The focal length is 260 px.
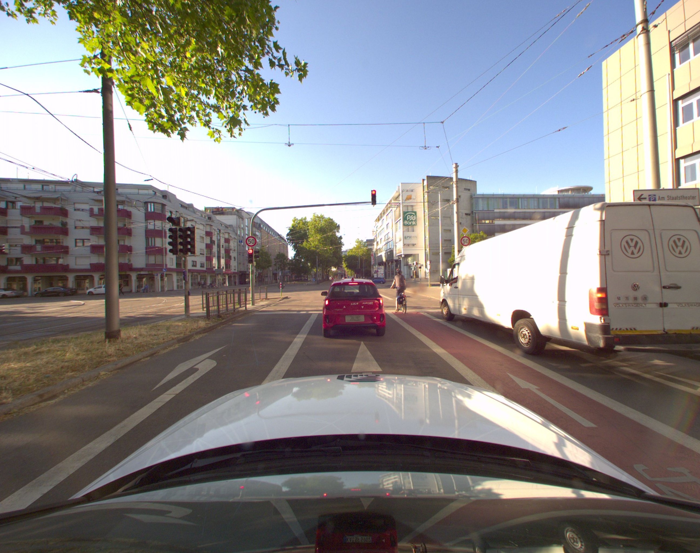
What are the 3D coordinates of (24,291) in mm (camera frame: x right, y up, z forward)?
(-47832, -2374, 37892)

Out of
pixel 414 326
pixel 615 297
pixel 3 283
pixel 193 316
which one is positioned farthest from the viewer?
pixel 3 283

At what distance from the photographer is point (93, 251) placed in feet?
129

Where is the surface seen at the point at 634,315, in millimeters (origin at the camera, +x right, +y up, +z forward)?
(4044, -575, 3793)

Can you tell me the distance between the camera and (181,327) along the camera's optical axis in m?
7.42

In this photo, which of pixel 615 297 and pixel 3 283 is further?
pixel 3 283

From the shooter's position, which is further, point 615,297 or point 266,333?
point 266,333

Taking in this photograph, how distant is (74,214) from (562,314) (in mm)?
59812

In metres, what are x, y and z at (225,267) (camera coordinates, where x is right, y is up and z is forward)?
(-34.57, 2.01, 70.17)

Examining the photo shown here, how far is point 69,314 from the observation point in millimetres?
13588

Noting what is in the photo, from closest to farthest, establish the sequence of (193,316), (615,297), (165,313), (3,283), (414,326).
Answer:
(615,297)
(414,326)
(193,316)
(165,313)
(3,283)

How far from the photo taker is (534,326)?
16.4 feet

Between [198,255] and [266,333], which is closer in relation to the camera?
[266,333]

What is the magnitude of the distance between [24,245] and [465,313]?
58.9 metres

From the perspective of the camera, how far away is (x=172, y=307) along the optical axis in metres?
15.9

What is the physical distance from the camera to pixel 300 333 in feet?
23.3

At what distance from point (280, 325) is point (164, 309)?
11152mm

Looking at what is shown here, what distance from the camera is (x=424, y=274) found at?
68.2 meters

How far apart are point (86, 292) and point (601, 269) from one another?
182ft

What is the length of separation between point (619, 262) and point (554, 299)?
98 cm

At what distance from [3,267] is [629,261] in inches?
2527

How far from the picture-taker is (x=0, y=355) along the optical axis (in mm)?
4912

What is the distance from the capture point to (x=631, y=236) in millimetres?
3853
